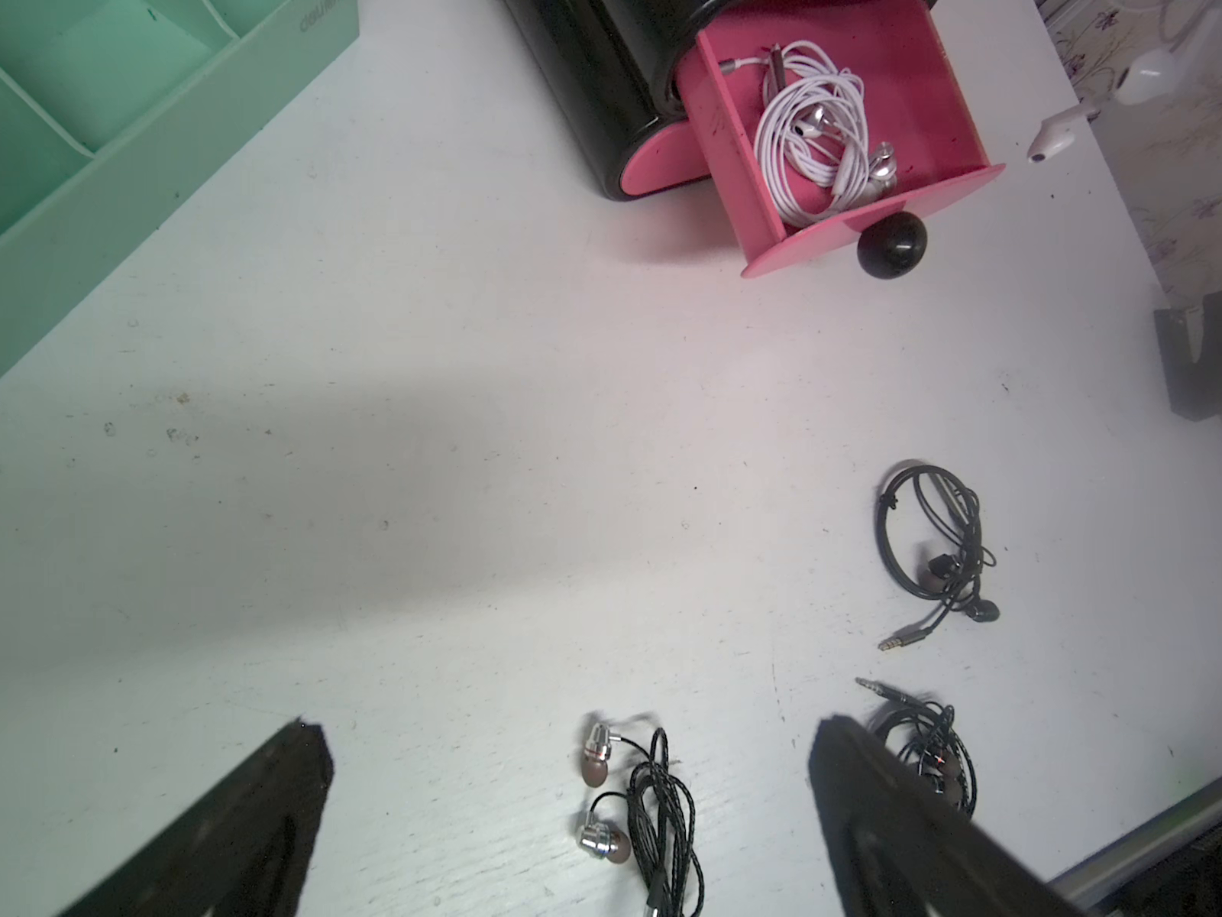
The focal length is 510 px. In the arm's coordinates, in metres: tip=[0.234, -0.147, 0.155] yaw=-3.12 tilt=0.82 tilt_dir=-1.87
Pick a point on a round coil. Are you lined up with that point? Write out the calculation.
Round coil: at (928, 541)
Spot straight below the gripper: (467, 672)
Error right in the picture ≈ 0.287 m
Error up in the picture ≈ 0.065 m
Picture right, in the arm's axes = (cos(yaw), sin(yaw)) = (cos(-3.12), sin(-3.12)) = (-1.000, -0.022)
Picture up, in the arm's axes = (-sin(yaw), cos(yaw)) = (0.022, -1.000)
Move = error right · picture right + error up · picture up = 0.287 · (-1.000, -0.022) + 0.065 · (0.022, -1.000) = (-0.286, -0.071) m
New position = tip + move = (0.234, -0.147) + (-0.286, -0.071) = (-0.052, -0.218) m
Distance to move = √((-0.286)² + (-0.071)²) = 0.295 m
Lined up (within 0.02 m)? 0.295 ≥ 0.02, so no
